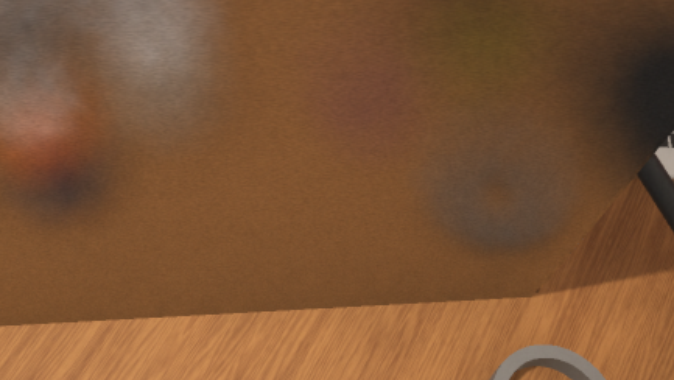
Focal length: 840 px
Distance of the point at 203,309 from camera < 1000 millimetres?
Yes
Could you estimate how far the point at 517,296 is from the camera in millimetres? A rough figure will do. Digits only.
754
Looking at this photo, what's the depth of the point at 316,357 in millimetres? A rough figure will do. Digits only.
713
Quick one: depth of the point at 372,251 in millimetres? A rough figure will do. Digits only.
632
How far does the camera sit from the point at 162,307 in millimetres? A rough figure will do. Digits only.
693
